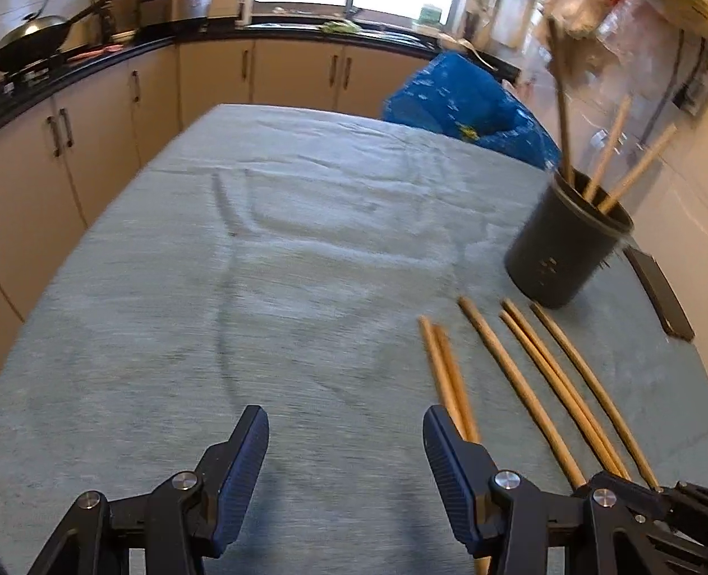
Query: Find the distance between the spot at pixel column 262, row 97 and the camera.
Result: 1.296m
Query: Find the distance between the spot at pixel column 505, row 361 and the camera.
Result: 0.208m
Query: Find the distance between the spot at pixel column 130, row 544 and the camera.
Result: 0.054m
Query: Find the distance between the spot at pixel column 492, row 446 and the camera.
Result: 0.170m
